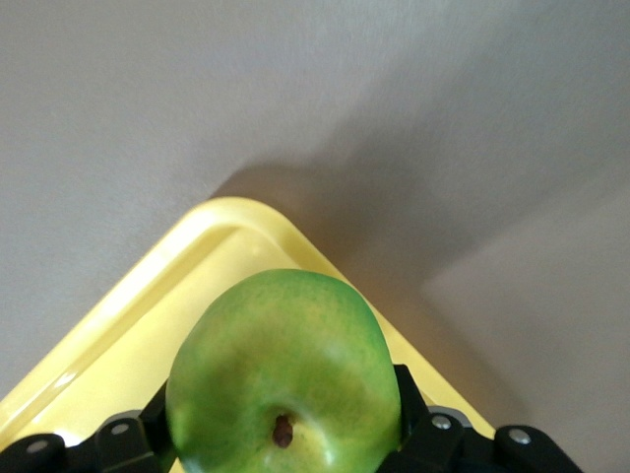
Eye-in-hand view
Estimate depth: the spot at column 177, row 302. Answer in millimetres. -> Approximately 230 mm.
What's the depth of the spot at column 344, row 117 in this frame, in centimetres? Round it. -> Approximately 19 cm.
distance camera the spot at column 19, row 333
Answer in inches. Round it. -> Approximately 10 in.
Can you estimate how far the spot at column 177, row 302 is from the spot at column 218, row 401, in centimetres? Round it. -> Approximately 13 cm.
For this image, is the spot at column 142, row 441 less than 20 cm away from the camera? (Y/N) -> Y.
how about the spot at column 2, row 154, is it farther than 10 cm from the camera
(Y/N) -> Y.
